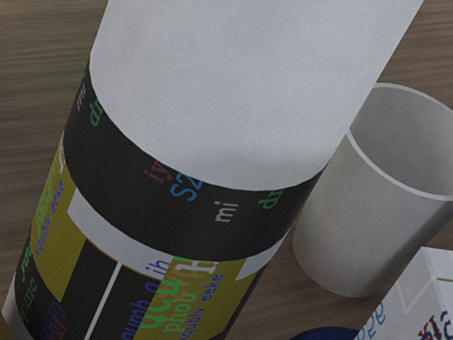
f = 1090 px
### dist the cup near (372, 207) to pixel (354, 33)? (in centimeters)
about 20.3 centimeters

### Depth estimate for pixel (287, 240), please. (in centimeters)
about 55.5 centimeters

### So how far is pixel (225, 104) from pixel (157, 196)? (in centimeters)
about 4.5 centimeters

### If I'm looking through this camera, how far away is the cup near (372, 207)? (in centimeters)
about 49.1 centimeters

### Can you tell how far pixel (107, 324) is from the camera? (in centimeters)
about 38.5 centimeters

